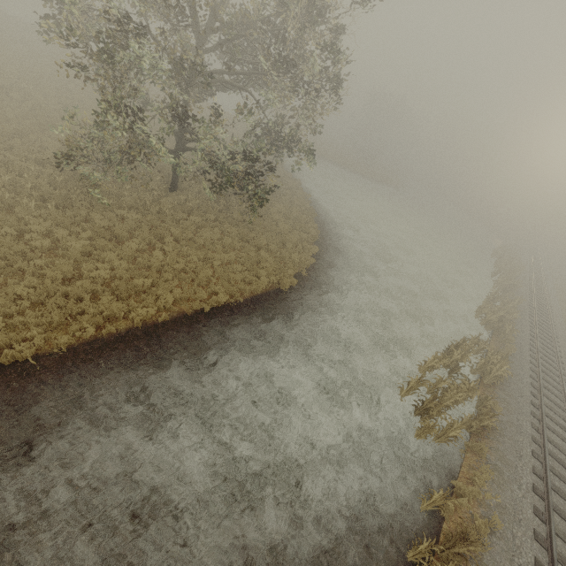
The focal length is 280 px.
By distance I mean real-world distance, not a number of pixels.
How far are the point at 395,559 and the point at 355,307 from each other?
36.2 feet

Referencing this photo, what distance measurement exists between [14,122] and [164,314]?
16535 millimetres

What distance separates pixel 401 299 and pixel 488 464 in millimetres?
11158

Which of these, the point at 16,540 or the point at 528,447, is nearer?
the point at 16,540

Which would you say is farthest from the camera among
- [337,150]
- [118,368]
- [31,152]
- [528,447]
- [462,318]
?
[337,150]

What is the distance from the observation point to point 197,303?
37.6 ft

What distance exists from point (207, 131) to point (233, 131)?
2586cm

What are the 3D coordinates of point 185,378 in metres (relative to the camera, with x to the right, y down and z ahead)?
(-3.28, 3.19, 9.49)

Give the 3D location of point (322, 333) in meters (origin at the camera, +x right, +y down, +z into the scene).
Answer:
(1.94, 2.51, 13.95)

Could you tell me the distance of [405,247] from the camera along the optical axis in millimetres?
29625

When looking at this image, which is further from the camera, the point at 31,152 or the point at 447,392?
the point at 31,152

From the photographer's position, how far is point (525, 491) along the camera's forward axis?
10.6 meters

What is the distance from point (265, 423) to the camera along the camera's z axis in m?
9.51

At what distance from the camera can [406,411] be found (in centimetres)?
1239

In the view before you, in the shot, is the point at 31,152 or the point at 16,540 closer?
the point at 16,540

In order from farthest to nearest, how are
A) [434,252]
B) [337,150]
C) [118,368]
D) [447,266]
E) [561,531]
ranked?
[337,150] → [434,252] → [447,266] → [561,531] → [118,368]

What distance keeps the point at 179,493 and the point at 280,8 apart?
17.7 meters

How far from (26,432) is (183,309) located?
18.7ft

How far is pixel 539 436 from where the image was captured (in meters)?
13.3
